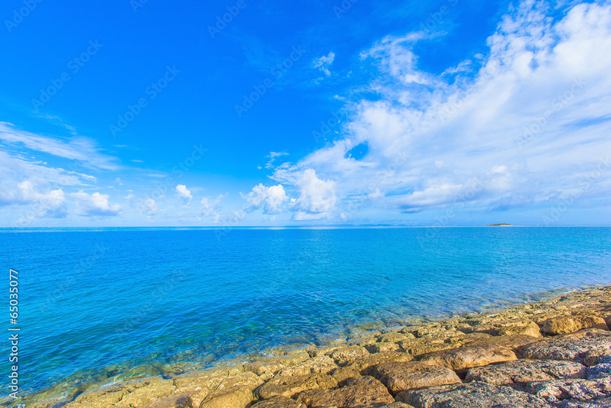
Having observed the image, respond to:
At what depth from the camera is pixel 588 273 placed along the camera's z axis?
46.1 m

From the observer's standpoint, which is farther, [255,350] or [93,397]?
[255,350]

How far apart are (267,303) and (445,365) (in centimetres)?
2248

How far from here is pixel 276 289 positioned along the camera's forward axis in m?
37.9

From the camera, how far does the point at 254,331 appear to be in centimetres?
2338

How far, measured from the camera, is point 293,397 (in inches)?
474

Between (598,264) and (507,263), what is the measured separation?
19336mm

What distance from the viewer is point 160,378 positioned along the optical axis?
15914 millimetres

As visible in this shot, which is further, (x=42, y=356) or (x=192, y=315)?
(x=192, y=315)

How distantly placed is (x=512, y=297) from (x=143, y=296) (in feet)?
163

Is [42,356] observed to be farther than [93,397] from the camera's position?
Yes

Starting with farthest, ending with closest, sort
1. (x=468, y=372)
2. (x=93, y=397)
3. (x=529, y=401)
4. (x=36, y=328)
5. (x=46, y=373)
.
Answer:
(x=36, y=328)
(x=46, y=373)
(x=93, y=397)
(x=468, y=372)
(x=529, y=401)

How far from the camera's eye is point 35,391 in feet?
50.4

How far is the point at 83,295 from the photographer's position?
34688 mm

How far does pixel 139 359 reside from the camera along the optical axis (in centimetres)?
1878

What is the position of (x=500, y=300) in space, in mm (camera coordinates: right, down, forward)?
(24519, 12164, 30844)

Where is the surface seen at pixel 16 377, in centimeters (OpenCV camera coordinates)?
(-1972, 1183, 1669)

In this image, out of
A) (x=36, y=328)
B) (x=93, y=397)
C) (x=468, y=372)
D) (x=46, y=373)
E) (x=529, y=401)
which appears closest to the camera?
(x=529, y=401)

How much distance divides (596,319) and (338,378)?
18.9 metres

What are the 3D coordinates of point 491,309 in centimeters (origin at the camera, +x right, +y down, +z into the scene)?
(2098, 1192, 2761)

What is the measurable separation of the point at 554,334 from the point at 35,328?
44.8 meters

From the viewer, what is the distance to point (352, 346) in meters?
18.7

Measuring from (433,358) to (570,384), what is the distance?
595 centimetres
